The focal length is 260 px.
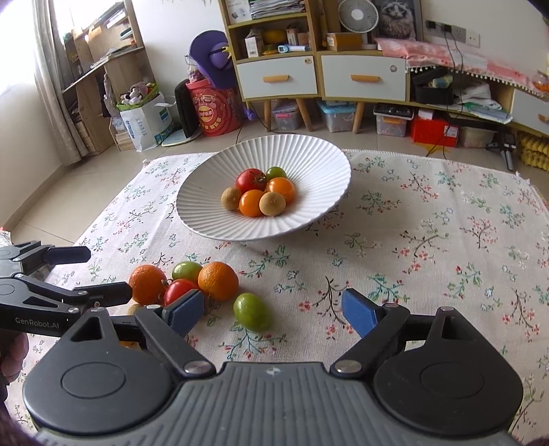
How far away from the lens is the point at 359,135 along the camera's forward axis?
3.531 ft

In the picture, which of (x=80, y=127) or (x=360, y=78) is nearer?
(x=360, y=78)

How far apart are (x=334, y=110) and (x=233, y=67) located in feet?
1.787

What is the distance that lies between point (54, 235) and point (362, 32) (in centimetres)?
180.6

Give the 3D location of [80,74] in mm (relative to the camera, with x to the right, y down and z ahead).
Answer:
(-1694, -1398, 1435)

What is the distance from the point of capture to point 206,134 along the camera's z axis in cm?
133.9

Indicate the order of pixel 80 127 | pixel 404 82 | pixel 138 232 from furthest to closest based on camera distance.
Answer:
1. pixel 80 127
2. pixel 404 82
3. pixel 138 232

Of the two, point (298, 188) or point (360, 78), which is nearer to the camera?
point (298, 188)

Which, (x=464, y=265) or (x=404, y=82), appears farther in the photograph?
(x=404, y=82)

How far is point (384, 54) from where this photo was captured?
29.60 inches

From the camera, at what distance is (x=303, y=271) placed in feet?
0.764

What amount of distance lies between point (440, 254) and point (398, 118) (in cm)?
98.4

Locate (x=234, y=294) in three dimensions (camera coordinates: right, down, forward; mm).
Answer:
(-35, 57, 229)

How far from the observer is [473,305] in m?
0.169

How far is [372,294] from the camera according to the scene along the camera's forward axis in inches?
8.06

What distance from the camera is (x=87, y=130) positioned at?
155.2 cm

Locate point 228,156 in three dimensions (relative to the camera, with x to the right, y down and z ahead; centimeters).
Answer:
(-6.3, -11.0, 35.2)

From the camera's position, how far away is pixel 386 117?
97.0 centimetres

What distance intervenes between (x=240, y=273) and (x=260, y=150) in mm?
189

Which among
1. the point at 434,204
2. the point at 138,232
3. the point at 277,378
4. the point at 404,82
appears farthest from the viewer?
the point at 404,82

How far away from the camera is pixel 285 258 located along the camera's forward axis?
247 mm

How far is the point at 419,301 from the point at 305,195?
165 mm

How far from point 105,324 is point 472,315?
25.3 cm
